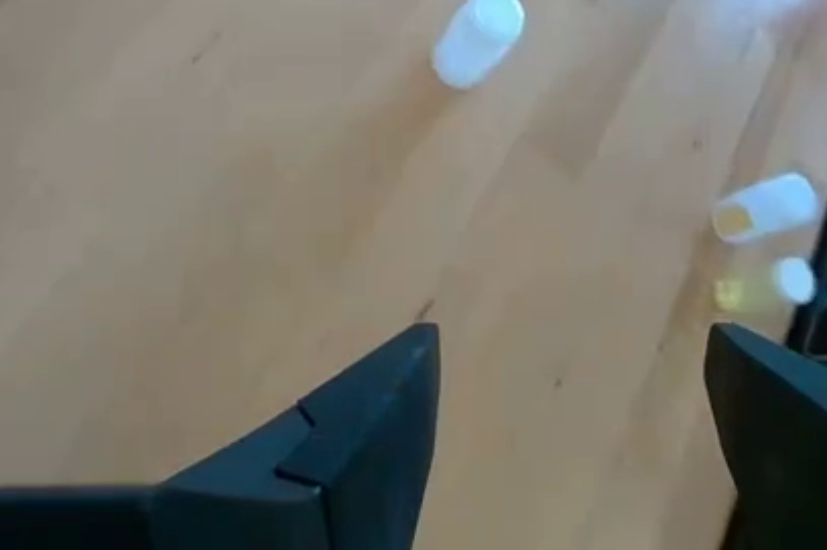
To carry something from the white bottle at [478, 35] over to the yellow-topped bottle at [762, 208], which direction in the camera image does the arm travel, right or left?
Answer:
right
Looking at this photo, which side of the white bottle at [478, 35] holds the yellow-topped bottle at [762, 208], right or left?
Answer:
right
